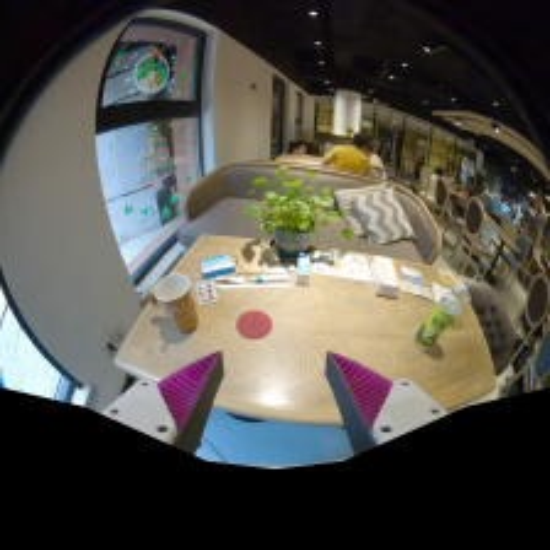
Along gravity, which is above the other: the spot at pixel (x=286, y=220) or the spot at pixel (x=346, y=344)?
The spot at pixel (x=286, y=220)
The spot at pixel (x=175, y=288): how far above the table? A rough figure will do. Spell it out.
Nine centimetres
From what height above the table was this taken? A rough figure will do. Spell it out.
Forty-four centimetres
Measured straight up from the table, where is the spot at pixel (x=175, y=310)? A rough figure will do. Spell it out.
Ten centimetres
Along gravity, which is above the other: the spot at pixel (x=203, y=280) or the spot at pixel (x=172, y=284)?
The spot at pixel (x=172, y=284)
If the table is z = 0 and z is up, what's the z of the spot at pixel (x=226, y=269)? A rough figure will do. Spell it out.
Two centimetres
